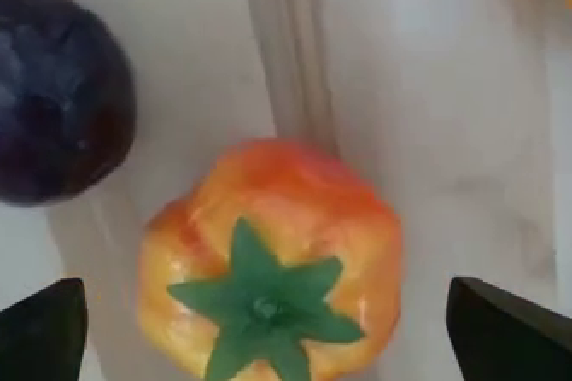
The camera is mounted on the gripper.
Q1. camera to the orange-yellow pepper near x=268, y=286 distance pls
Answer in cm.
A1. 14.0 cm

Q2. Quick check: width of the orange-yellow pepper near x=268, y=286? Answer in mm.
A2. 70 mm

